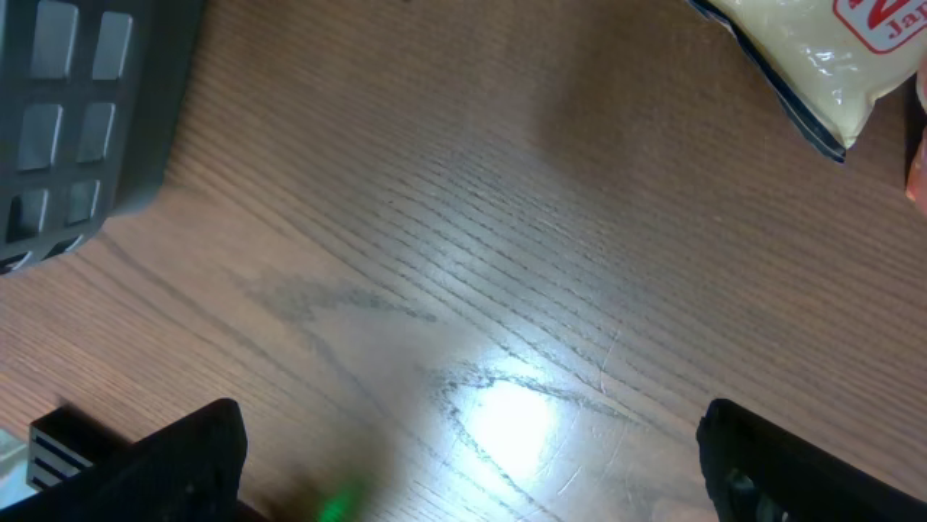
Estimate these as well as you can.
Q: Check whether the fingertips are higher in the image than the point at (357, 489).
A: Yes.
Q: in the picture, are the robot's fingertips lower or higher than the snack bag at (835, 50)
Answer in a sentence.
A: In the picture, the robot's fingertips appear lower than the snack bag at (835, 50).
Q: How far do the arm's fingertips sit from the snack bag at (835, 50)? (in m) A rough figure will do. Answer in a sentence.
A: Measured at the fingertips, my distance to the snack bag at (835, 50) is 0.14 metres.
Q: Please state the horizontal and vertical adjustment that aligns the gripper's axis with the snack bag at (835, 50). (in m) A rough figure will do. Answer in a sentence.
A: Aligning the claw with the snack bag at (835, 50) in the end effector's frame takes 0.10 metres right and 0.07 metres up.
